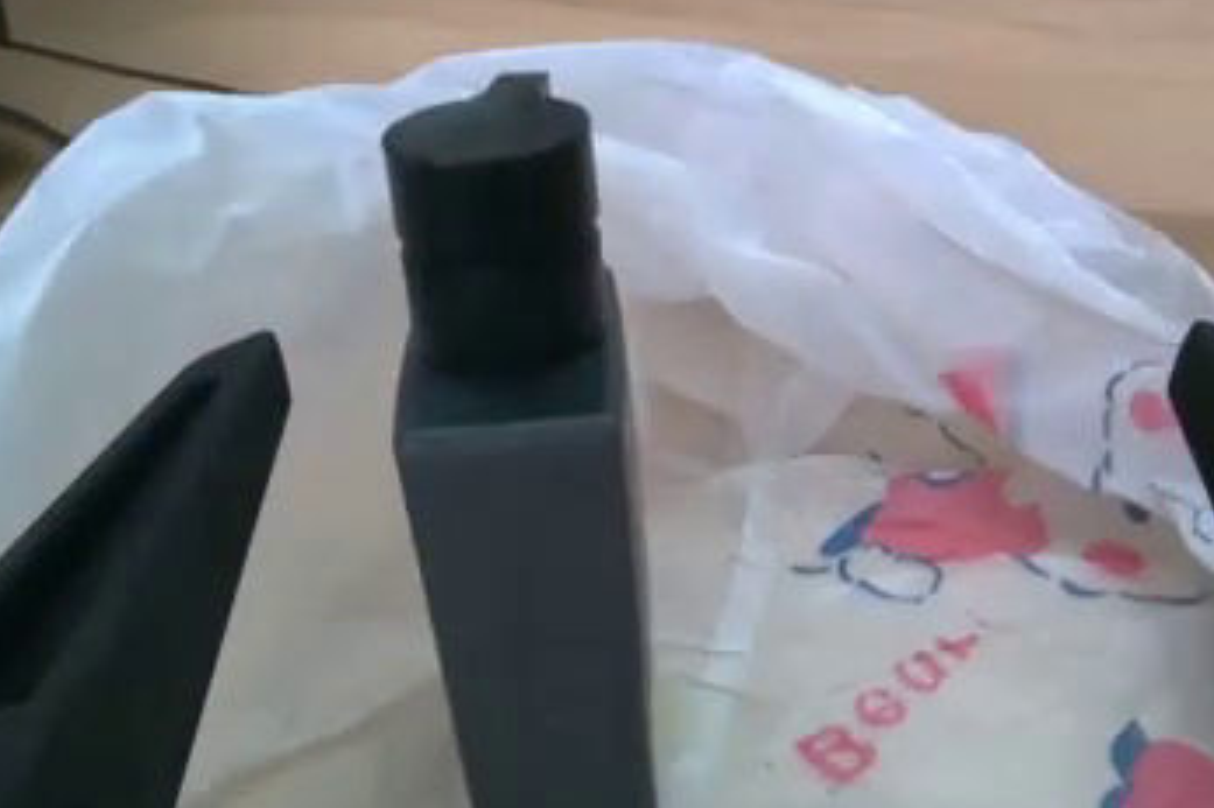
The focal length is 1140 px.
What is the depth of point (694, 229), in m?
0.298
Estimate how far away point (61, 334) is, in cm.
19.1
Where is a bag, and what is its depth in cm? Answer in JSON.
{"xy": [988, 781], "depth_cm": 23.0}
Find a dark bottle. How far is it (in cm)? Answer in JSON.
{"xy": [512, 428], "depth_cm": 16.4}
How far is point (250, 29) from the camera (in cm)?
51.8
